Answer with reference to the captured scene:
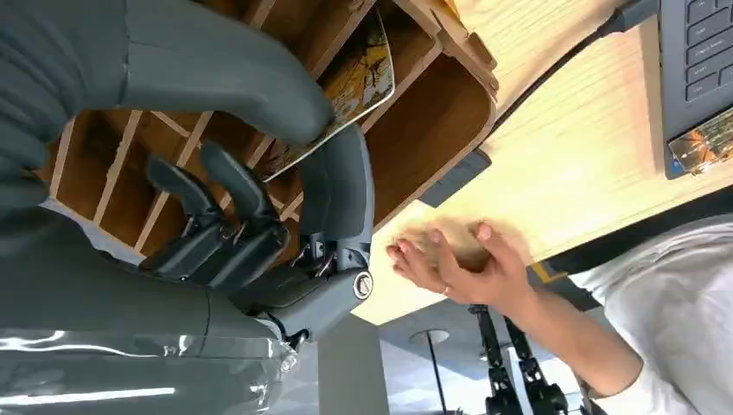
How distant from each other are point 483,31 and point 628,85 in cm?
13.6

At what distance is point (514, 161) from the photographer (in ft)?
1.073

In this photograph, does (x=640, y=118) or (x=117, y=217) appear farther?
(x=640, y=118)

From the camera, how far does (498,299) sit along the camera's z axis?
41.2 cm

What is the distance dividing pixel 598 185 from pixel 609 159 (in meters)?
0.039

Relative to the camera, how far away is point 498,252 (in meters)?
0.394

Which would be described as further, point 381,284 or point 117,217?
point 381,284

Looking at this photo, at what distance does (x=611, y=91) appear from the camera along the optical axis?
27.8 cm

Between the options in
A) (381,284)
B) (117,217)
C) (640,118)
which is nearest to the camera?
(117,217)

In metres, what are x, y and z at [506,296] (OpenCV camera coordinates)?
(0.153, 0.095, 0.409)

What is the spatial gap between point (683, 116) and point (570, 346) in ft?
0.880

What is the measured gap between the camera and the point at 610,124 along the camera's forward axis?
1.007 ft

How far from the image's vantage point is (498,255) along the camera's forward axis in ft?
1.298

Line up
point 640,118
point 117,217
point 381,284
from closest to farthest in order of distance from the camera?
point 117,217 < point 640,118 < point 381,284

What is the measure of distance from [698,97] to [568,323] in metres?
0.259

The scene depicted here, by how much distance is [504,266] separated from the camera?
1.308 feet

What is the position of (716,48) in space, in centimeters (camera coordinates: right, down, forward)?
(23.7, -10.9, 25.2)

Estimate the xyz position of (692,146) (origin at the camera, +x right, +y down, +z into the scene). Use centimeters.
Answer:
(28.2, -5.5, 32.0)

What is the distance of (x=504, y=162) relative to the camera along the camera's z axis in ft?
1.071

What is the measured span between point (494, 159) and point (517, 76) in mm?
82

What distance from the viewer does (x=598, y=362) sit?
43.4 centimetres

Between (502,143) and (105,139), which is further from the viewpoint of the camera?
(502,143)

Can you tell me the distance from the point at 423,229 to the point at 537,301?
15.4cm
